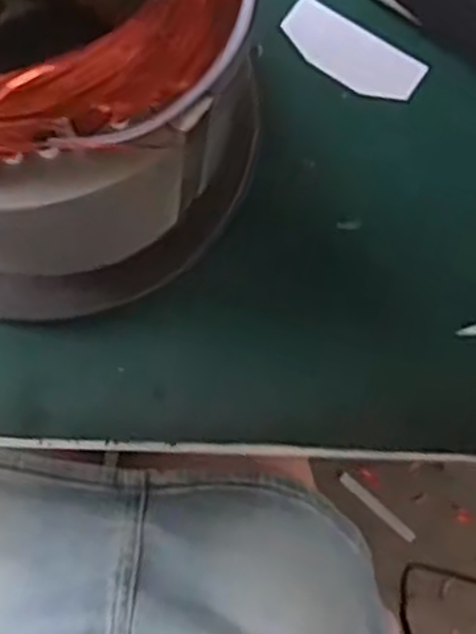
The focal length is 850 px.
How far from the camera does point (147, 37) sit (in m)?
0.224

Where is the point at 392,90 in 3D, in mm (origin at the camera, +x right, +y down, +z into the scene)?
(73, -110, 414)

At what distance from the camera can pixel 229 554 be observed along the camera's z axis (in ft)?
1.721

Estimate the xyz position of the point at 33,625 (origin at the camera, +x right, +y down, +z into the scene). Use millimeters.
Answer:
(-115, 169, 483)

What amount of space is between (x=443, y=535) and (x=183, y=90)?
36.58 inches

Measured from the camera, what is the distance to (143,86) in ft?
0.759

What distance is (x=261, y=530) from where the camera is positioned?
52.9cm

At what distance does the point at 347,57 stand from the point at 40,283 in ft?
0.609

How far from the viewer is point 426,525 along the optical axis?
108.0cm

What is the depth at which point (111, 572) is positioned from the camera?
50.3 centimetres

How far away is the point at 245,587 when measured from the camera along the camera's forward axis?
51.6cm

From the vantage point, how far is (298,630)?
51.2 cm

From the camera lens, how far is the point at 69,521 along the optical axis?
52.3 cm

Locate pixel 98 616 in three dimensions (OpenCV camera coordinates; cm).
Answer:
(-7.9, 16.3, 48.7)
